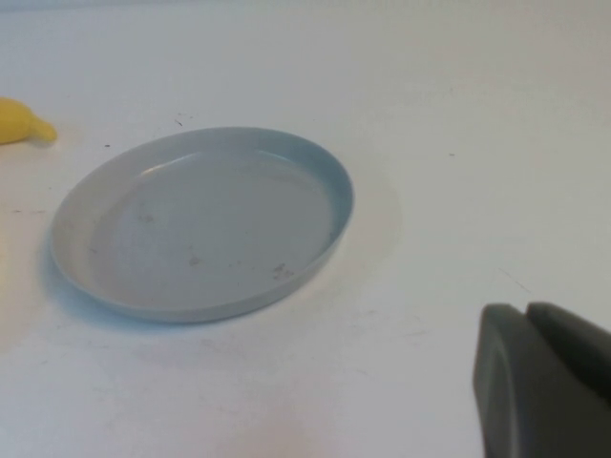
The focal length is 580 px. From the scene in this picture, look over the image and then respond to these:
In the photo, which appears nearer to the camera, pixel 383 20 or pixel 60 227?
pixel 60 227

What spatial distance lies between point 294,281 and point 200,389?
0.078 metres

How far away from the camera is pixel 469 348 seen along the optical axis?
29.8 cm

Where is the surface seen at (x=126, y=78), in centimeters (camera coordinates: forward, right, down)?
(58.1, -17.7, -16.2)

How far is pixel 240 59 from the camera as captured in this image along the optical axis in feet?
1.946

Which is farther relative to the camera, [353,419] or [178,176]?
[178,176]

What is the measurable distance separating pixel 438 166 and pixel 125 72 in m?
0.346

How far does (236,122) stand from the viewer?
49.6 cm

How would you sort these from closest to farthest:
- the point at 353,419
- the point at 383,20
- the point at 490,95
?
the point at 353,419, the point at 490,95, the point at 383,20

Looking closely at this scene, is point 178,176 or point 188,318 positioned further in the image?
point 178,176

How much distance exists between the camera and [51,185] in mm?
446

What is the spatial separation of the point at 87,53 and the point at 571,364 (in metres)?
0.653

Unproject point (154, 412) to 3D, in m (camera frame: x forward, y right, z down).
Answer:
(0.286, -0.073, 0.084)

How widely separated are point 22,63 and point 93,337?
43.5cm

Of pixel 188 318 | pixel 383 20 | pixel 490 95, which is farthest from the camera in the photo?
pixel 383 20

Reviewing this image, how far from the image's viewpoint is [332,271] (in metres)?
0.349

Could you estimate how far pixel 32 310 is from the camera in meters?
0.346

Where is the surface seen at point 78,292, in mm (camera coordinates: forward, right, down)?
(356, -137, 31)

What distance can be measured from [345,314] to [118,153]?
0.257 metres

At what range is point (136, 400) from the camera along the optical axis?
0.960 feet

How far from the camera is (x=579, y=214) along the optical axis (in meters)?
0.369

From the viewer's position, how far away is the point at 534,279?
1.085 feet

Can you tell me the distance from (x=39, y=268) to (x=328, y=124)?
0.805ft
